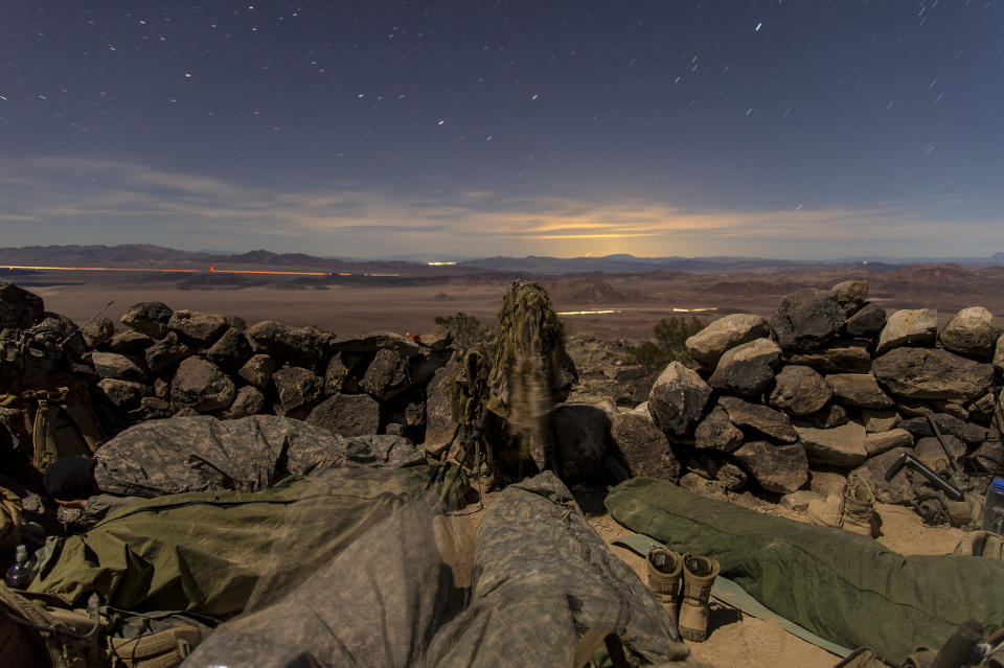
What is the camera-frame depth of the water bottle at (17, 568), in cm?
253.7
